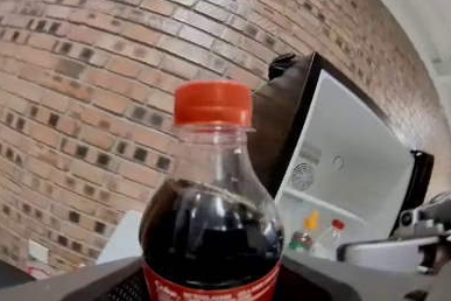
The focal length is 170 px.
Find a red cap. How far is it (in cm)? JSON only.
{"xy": [203, 103], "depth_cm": 6.8}
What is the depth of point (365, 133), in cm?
30.8
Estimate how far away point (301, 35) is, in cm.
53.1
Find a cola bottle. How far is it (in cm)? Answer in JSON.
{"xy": [210, 229], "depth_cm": 6.4}
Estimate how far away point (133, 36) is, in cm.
45.8
